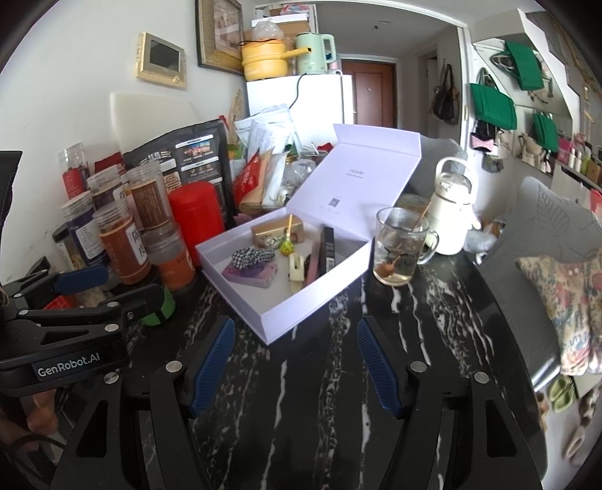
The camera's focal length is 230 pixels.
Estimate how far from the lens point 164,223 is.

33.3 cm.

What distance separates point 164,223 from point 399,162?

45.4 cm.

Depth of point 399,162 from the viewer?

42.8 cm.

Range to point 394,100?

312.3 cm.

Can you tell me whether point 175,111 or point 104,182 is closer to the camera?

Point 104,182.

What's the distance to point 295,163 from the camera position?

51.7 cm.

Estimate the distance from the camera to point 253,270.

39.0 cm.

